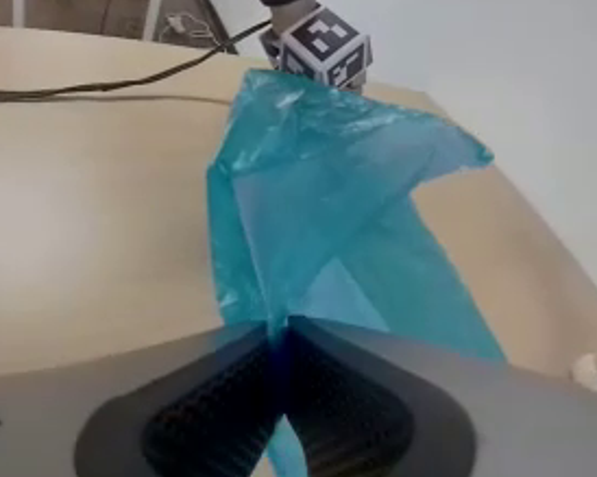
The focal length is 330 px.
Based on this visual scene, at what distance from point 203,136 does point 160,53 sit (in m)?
0.206

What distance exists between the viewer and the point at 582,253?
621 millimetres

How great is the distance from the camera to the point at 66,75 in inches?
13.05

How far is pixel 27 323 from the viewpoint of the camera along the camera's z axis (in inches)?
7.91

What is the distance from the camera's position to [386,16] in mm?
931

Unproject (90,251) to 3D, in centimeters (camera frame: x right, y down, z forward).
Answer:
(-17.1, 1.8, 25.0)

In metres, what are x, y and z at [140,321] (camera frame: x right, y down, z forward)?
(-0.118, 0.067, 0.243)

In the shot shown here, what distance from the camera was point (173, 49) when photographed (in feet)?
1.523

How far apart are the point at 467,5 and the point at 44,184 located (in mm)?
1021

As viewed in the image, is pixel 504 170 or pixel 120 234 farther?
pixel 504 170

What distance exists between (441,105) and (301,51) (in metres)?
0.725

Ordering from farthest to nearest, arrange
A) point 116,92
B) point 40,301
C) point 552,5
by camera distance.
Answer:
point 552,5 → point 116,92 → point 40,301

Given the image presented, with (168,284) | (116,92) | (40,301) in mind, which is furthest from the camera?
(116,92)

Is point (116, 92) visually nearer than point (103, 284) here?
No

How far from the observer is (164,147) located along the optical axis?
344 millimetres

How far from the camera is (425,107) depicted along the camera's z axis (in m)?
0.786

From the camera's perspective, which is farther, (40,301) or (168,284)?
(168,284)

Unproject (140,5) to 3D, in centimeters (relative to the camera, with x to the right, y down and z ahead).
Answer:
(-135.1, -187.7, 210.2)

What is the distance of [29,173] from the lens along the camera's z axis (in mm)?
252

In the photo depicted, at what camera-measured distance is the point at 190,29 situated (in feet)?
6.866

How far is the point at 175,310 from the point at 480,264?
422 mm

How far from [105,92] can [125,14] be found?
2456 millimetres

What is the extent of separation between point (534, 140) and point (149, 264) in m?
0.826
